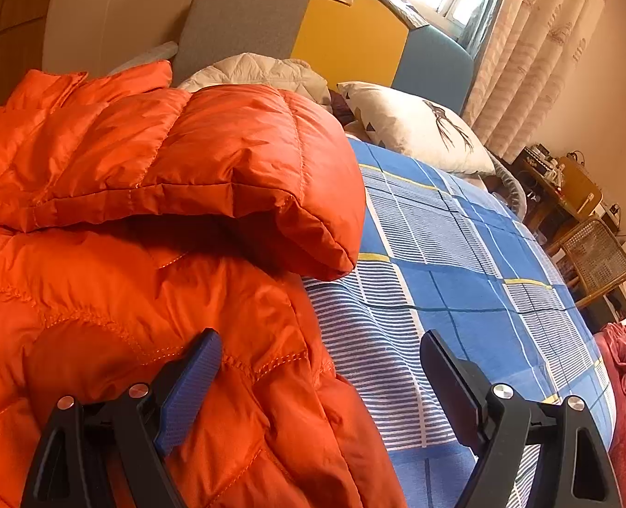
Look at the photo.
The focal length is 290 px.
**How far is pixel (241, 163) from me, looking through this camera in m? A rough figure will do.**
0.11 m

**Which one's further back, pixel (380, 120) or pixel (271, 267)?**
Pixel (380, 120)

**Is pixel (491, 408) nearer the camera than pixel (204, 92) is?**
Yep

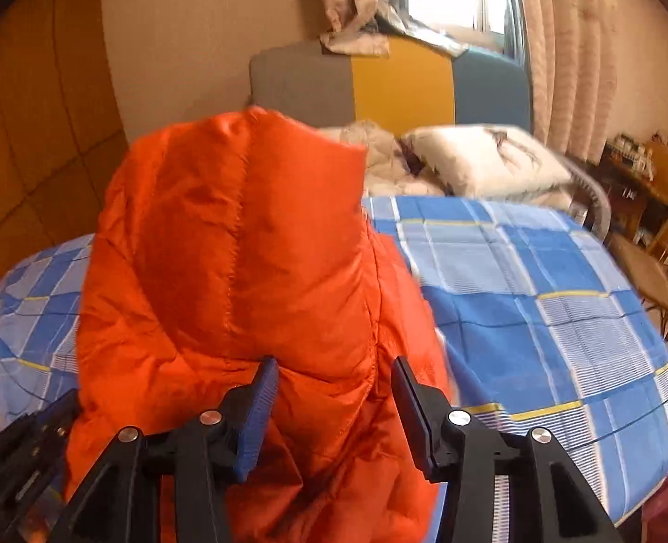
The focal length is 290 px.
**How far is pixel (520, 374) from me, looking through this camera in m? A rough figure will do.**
0.23 m

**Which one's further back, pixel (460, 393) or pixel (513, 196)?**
Pixel (513, 196)

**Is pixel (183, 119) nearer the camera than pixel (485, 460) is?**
Nope

